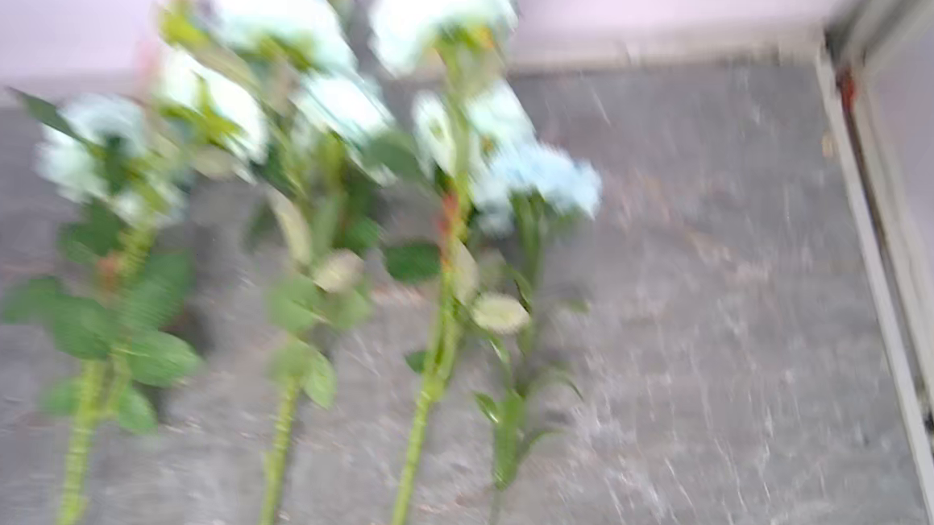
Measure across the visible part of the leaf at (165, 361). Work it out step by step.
Actual size ~ 3.9 cm
Opposite edges: (128, 348), (193, 372)
Apparent size = sqrt((193 - 128)**2 + (372 - 348)**2) = 69 px
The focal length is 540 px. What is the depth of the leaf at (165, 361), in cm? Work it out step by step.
Distance from the camera = focal length * actual size / apparent size = 540 * 3.9 / 69 = 30.5 cm
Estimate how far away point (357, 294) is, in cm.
34.4
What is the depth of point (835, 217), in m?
0.342
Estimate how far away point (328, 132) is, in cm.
33.2
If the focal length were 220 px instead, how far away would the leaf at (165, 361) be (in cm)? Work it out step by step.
Distance from the camera = focal length * actual size / apparent size = 220 * 3.9 / 69 = 12.4 cm
